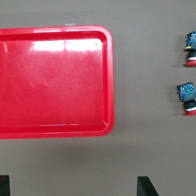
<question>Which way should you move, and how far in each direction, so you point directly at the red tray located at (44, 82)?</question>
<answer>Slide 3.8 in left and 2.7 in up.</answer>
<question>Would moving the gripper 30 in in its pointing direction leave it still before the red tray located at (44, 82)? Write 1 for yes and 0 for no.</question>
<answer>0</answer>
